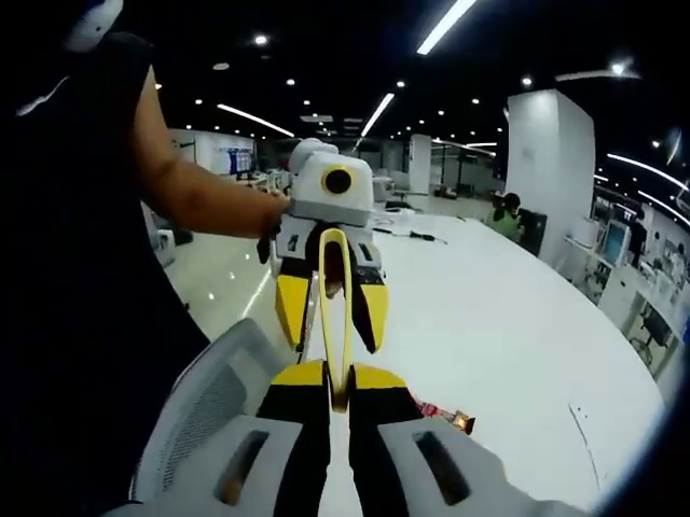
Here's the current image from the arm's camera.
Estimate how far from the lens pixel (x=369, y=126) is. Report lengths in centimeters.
520.5 cm
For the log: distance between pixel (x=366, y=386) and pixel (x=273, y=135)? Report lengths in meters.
6.683 m
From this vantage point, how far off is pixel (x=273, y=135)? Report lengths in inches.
211.8 in
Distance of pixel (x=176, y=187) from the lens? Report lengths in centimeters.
26.0 cm
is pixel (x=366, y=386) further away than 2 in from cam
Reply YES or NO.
YES
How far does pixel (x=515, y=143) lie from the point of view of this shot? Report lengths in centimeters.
212.2 cm
